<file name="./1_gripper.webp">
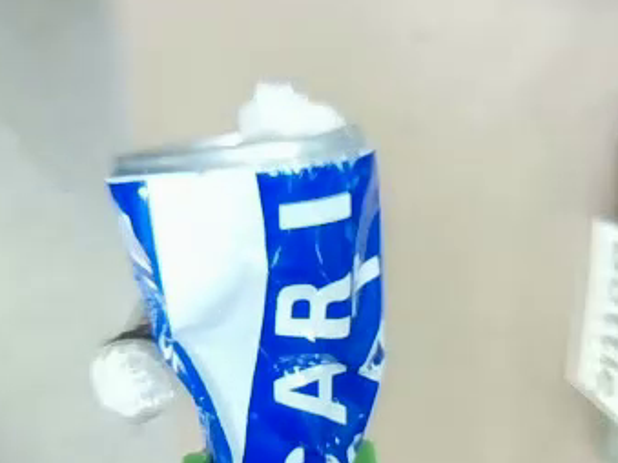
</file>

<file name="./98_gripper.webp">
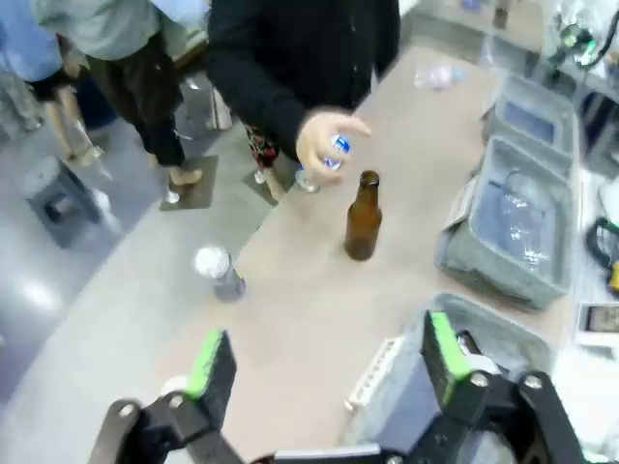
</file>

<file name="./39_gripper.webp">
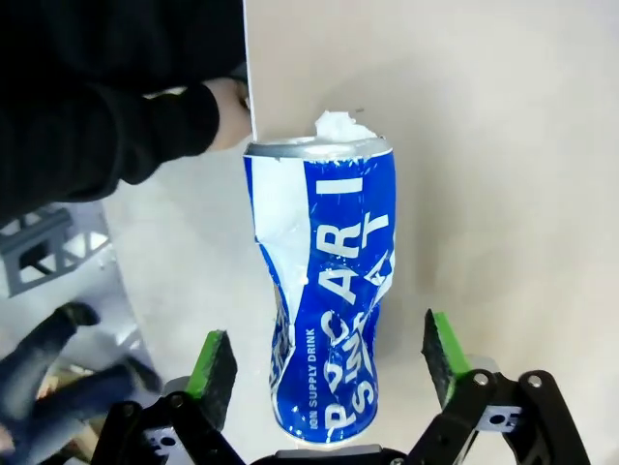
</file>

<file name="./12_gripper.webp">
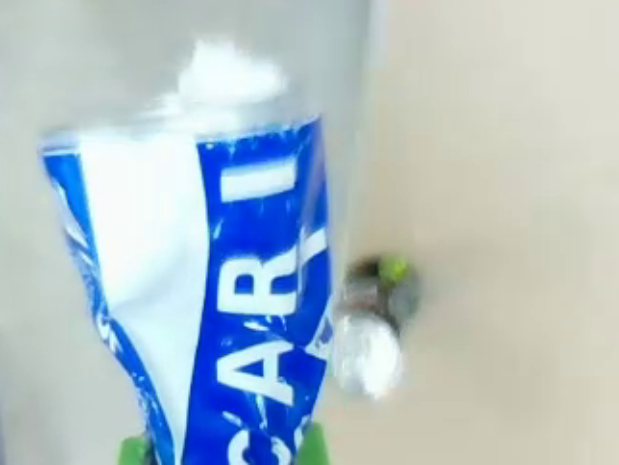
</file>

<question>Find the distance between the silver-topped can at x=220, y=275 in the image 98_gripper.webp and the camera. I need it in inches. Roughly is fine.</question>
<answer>19 inches.</answer>
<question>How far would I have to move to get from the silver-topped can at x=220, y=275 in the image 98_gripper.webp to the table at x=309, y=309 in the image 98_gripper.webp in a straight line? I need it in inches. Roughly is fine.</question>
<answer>6 inches.</answer>
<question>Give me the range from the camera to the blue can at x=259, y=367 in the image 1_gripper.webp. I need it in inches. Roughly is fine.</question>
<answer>4 inches.</answer>
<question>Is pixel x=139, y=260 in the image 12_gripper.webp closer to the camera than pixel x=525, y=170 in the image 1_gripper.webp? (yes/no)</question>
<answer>Yes.</answer>
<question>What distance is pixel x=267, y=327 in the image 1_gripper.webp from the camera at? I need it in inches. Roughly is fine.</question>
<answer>4 inches.</answer>
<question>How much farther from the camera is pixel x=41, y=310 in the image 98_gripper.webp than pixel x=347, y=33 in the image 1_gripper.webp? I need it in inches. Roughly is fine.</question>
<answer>43 inches.</answer>
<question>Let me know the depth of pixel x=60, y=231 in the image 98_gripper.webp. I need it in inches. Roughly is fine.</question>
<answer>66 inches.</answer>
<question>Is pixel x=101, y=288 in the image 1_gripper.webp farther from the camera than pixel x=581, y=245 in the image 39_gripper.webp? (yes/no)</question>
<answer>Yes.</answer>
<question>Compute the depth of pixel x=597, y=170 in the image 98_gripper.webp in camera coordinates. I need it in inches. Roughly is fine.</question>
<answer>73 inches.</answer>
